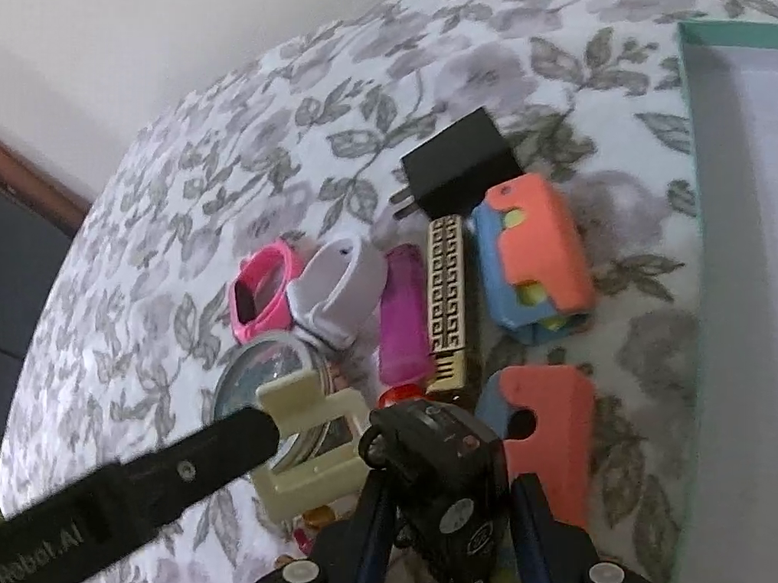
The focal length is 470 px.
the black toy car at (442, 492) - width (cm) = 3
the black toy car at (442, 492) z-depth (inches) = 4
